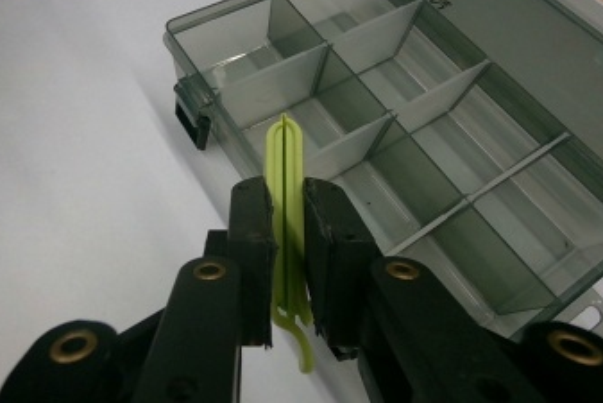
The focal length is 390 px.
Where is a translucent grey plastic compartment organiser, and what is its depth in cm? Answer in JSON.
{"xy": [281, 38], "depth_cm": 22.2}
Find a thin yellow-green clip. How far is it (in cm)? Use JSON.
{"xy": [290, 308], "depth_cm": 8.5}
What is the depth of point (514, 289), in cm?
15.5
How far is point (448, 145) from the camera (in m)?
0.213
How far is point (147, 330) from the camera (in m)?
0.064
